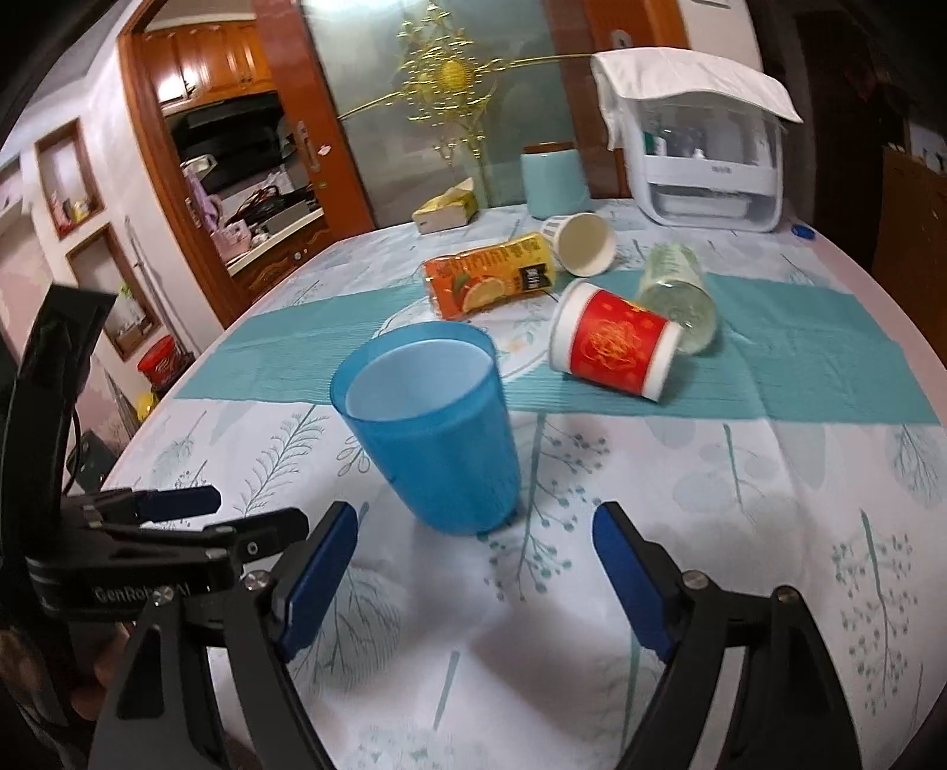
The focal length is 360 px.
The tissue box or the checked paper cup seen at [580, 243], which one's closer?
the checked paper cup
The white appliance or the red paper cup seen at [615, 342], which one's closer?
the red paper cup
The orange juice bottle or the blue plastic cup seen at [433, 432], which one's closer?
the blue plastic cup
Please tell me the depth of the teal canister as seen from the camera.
approx. 486 millimetres
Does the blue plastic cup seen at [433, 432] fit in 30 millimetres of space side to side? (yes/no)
no
